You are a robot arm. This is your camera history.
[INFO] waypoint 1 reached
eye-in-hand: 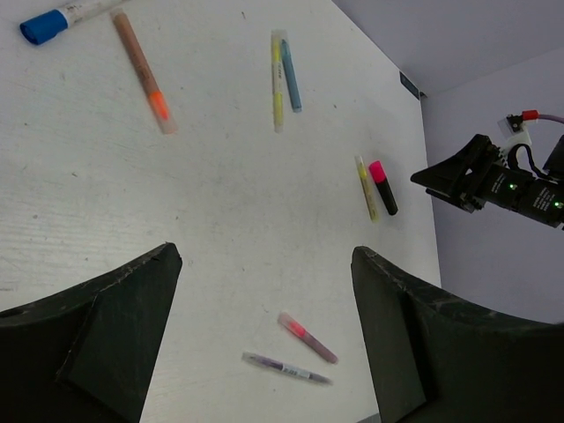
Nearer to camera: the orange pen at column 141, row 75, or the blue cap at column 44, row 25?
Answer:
The blue cap
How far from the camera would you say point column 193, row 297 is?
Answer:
Approximately 0.330 meters
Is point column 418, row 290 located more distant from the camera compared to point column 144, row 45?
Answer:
No
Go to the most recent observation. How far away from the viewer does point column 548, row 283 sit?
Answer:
Approximately 0.694 meters
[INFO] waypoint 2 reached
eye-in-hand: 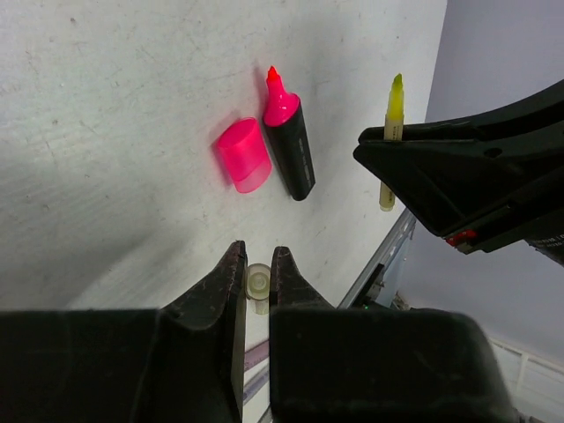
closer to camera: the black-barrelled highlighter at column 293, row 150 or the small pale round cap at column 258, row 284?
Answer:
The small pale round cap
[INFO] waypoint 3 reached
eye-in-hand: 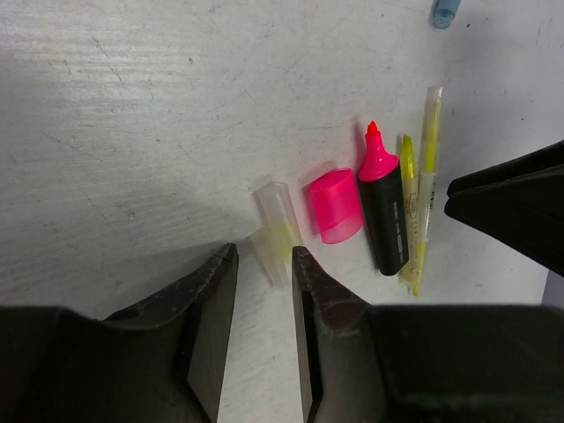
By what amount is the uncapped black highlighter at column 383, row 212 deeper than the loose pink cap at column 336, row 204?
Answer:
Approximately 0.025 meters
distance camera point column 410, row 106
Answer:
Approximately 0.207 meters
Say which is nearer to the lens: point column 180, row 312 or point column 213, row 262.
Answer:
Point column 180, row 312
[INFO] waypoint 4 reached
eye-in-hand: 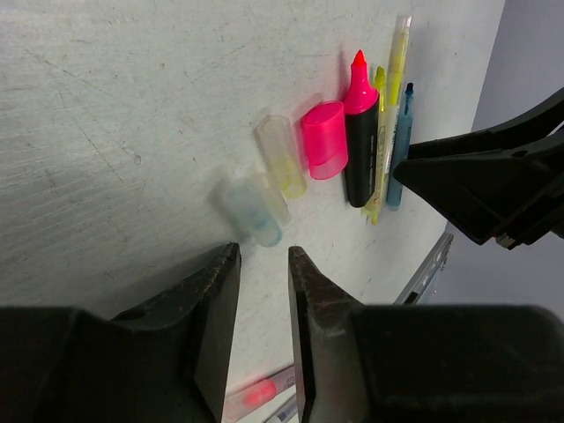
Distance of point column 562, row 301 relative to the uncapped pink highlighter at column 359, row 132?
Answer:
Approximately 0.649 meters
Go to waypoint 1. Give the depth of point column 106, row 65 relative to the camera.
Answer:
Approximately 0.305 meters
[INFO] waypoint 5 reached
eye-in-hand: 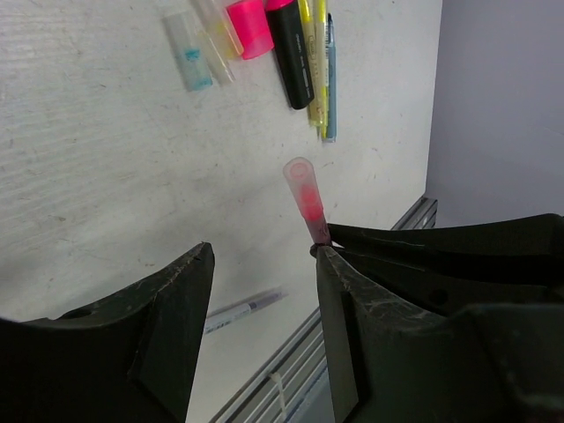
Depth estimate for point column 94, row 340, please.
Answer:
Approximately 0.056 meters
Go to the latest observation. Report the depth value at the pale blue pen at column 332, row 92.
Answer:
Approximately 0.302 meters
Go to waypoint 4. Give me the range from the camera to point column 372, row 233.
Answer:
Approximately 0.300 meters
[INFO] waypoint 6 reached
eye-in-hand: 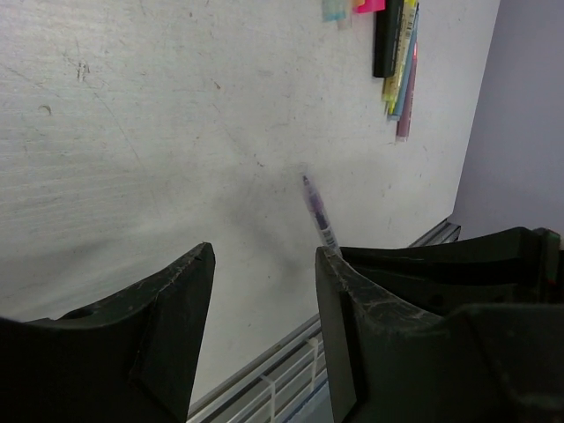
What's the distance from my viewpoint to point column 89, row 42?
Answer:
Approximately 0.129 meters
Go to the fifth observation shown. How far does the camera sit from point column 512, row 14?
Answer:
Approximately 0.510 meters
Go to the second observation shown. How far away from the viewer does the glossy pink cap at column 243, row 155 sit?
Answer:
Approximately 0.171 meters
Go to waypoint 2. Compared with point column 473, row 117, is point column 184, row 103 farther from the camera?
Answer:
No
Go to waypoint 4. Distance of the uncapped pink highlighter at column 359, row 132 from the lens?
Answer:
Approximately 0.187 meters
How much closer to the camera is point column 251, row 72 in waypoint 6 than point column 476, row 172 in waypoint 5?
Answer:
0.435 meters
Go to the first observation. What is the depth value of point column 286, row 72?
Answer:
Approximately 0.490 meters
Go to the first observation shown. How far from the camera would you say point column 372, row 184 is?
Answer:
Approximately 0.622 meters
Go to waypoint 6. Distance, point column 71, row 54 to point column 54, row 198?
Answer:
Approximately 0.055 meters
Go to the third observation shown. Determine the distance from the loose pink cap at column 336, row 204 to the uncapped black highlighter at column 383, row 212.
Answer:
Approximately 0.039 meters
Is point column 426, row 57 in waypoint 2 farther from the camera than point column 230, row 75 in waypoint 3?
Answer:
Yes
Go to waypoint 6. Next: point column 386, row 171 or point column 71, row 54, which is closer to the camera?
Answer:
Point column 71, row 54
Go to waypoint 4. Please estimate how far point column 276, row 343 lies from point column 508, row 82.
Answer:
Approximately 0.539 meters
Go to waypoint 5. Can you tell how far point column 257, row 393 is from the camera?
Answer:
Approximately 0.334 meters
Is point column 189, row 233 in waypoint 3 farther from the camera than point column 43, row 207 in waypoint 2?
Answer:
Yes
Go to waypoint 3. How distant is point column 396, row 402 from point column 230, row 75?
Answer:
Approximately 0.128 meters
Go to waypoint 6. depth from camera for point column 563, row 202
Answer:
Approximately 0.600 meters
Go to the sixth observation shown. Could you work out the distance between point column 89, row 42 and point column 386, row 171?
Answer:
Approximately 0.309 meters
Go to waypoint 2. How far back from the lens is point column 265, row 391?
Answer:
Approximately 0.317 meters
